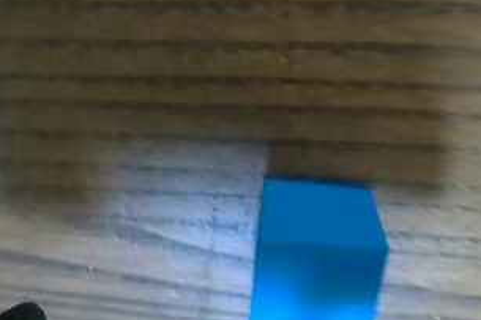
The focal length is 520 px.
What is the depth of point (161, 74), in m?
0.12
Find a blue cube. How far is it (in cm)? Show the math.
Pixel: (317, 264)
Opposite edges: (254, 258), (384, 271)
Size in the image = sqrt((384 - 254)^2 + (271 - 258)^2) = 131 px
True size: about 2.6 cm
Depth = focal length * true size / size in the image = 520 * 2.6 / 131 = 10.3 cm
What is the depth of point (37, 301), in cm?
13.6
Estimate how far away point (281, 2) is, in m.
0.11
